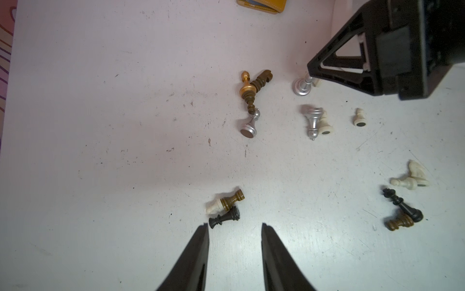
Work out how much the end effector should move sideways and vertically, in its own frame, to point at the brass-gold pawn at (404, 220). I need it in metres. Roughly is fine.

0.22 m to the right; 0.09 m down.

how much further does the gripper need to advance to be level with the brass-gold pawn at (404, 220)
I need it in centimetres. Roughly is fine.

8 cm.

